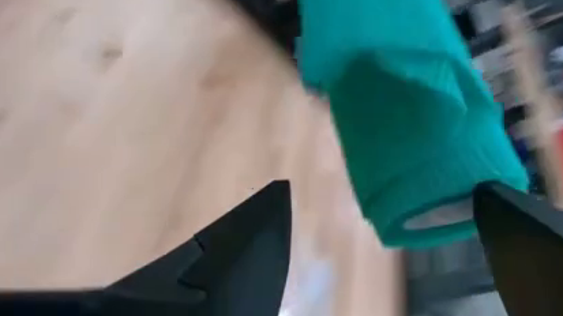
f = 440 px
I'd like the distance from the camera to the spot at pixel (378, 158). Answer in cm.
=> Around 11.2 centimeters.
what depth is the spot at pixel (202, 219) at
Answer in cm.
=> It's about 45.9 centimeters away.
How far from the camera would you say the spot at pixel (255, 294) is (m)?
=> Roughly 0.078 meters from the viewpoint.
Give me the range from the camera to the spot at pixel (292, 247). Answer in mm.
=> 547 millimeters from the camera.
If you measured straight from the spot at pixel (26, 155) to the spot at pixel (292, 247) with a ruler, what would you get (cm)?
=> Somewhere around 30.1 centimeters.
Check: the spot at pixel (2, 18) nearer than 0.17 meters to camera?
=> No.
